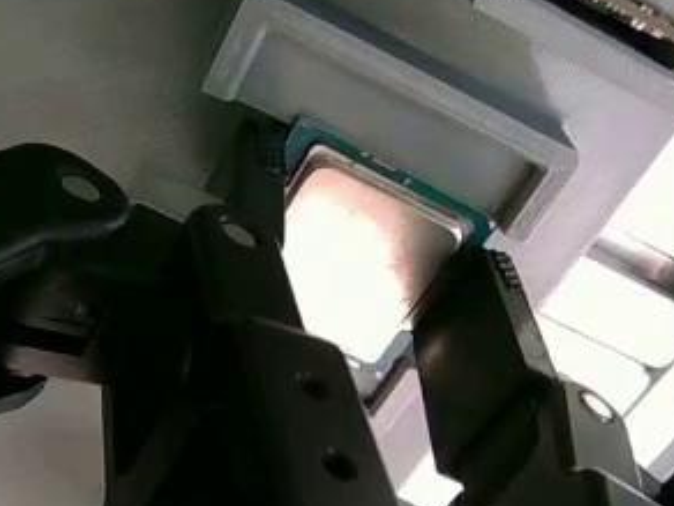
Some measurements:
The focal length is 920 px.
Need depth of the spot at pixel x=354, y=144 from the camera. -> The camera is 14 cm from the spot at pixel x=354, y=144.
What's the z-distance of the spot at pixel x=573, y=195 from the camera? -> The depth is 16 cm.
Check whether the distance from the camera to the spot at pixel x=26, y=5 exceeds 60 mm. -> yes
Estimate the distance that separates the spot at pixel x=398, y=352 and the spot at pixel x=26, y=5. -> Approximately 8 cm.
